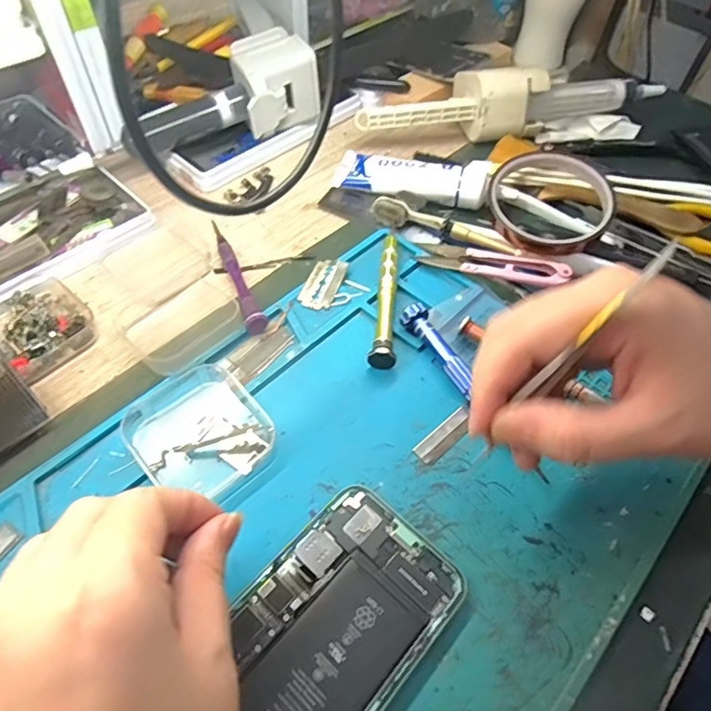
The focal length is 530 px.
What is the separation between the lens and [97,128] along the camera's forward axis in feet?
1.333

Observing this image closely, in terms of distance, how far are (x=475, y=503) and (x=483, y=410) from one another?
7.6cm

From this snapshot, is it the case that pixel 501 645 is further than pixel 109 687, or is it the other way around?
pixel 501 645

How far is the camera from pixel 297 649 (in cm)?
22.0

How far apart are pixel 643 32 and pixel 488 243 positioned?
1.021ft

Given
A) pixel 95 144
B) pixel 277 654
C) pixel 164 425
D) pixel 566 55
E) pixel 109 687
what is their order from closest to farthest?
pixel 109 687 → pixel 277 654 → pixel 164 425 → pixel 95 144 → pixel 566 55

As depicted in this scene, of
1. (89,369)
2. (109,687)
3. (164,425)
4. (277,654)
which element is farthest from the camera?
(89,369)

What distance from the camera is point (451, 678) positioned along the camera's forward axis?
0.221 m

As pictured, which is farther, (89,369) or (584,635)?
(89,369)

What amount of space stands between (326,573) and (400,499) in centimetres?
5.2

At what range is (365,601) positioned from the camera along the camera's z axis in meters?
0.232

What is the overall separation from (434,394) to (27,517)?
0.213m

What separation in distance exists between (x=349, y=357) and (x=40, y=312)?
18.3 centimetres

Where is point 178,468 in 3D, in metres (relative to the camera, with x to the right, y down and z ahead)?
(-0.089, 0.057, 0.269)

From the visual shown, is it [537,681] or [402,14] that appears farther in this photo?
[402,14]

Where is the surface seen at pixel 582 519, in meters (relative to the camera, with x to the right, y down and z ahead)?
(0.113, 0.081, 0.263)

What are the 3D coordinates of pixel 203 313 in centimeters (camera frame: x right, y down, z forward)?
(-9.7, -2.7, 33.8)

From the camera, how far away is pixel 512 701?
0.713ft

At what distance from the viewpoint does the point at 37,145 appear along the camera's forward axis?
39.6cm

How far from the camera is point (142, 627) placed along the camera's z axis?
13.9cm

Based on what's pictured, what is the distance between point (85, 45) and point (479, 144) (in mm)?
309

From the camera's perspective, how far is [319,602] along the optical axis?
23.2 cm

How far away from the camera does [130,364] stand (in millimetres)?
313
